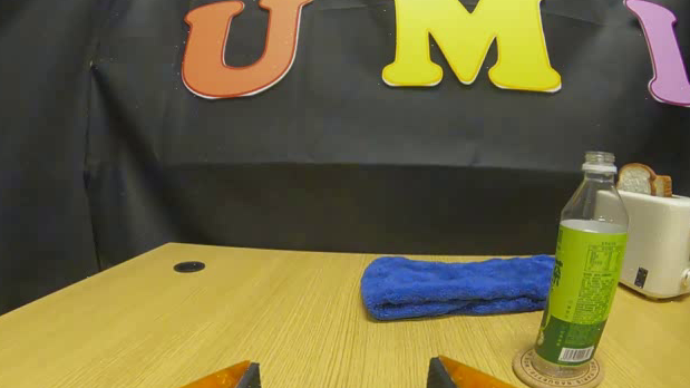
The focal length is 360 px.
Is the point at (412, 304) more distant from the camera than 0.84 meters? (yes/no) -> no
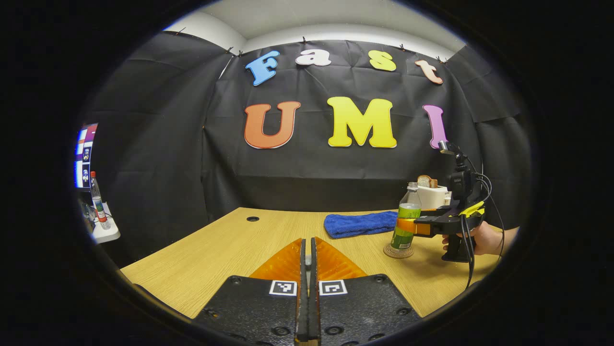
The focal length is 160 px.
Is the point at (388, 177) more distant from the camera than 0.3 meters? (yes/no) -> yes
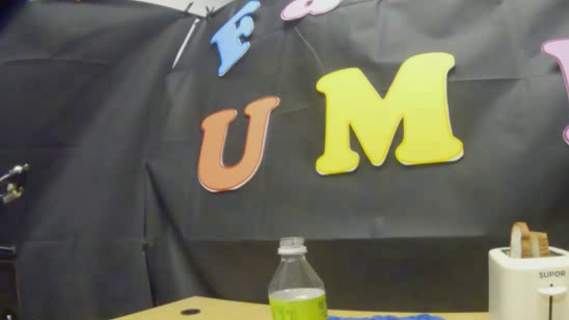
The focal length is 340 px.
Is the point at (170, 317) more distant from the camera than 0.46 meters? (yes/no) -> yes
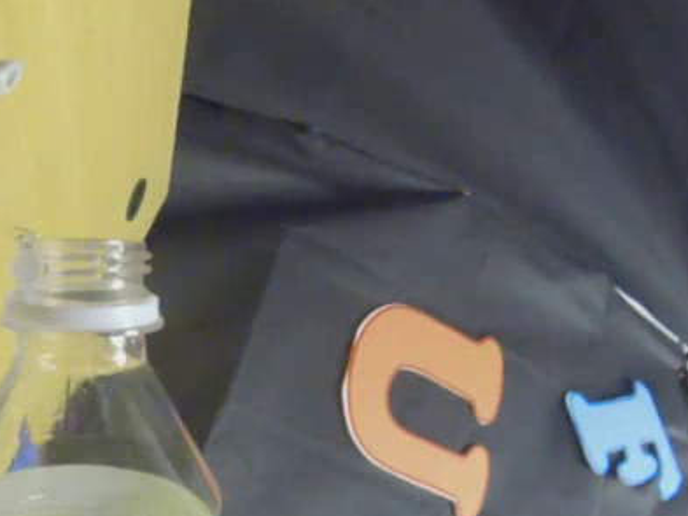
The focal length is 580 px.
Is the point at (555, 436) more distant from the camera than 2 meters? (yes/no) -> no
